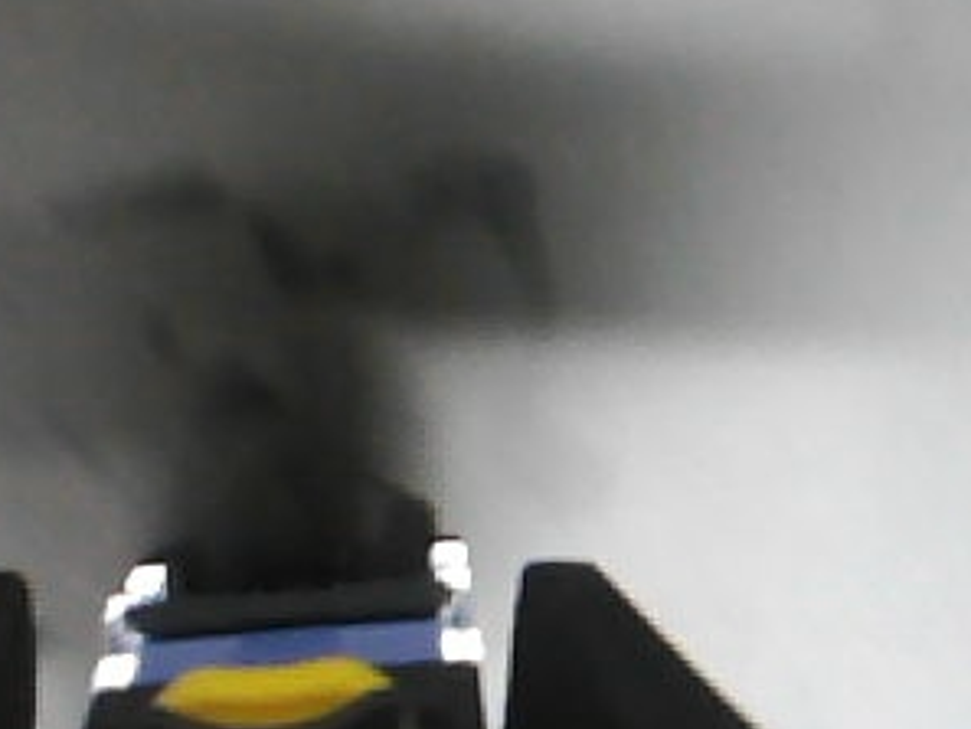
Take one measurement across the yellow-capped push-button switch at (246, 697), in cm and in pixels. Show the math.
True size ≈ 1.7 cm
Edges: (155, 705), (389, 685)
Size in pixels = √((389 - 155)² + (705 - 685)²) = 235 px
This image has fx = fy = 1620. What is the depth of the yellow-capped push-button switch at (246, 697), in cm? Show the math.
Distance = focal length · true size / size in pixels = 1620 · 1.7 / 235 = 11.7 cm
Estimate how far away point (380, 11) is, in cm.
14.2
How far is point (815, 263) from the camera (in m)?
0.151
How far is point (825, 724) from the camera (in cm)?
16.0
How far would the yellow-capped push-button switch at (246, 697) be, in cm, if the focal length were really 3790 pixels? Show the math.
Distance = focal length · true size / size in pixels = 3790 · 1.7 / 235 = 27.4 cm
